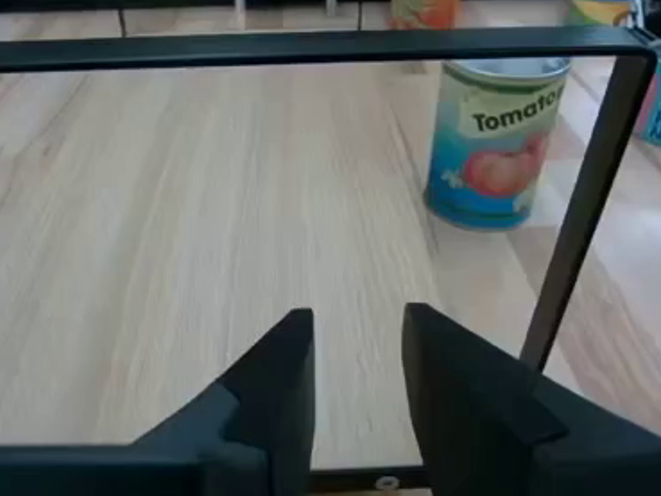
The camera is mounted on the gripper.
### How far away from the viewer does the spot at pixel (557, 491) sit? Answer in a sentence.
From the lens, the spot at pixel (557, 491) is about 55 mm away.

### closest to cam between the spot at pixel (287, 484) and the spot at pixel (29, 287)? Answer in a sentence.
Comparing the spot at pixel (287, 484) with the spot at pixel (29, 287), the nearer to the camera is the spot at pixel (287, 484).

### Looking at this photo, what's the depth of the spot at pixel (520, 235)? Answer in a sentence.
The z-distance from the camera to the spot at pixel (520, 235) is 347 mm.

### how far away is the spot at pixel (557, 491) from the spot at pixel (317, 47)
Answer in a sentence.
Between the spot at pixel (317, 47) and the spot at pixel (557, 491), the distance is 74 mm.

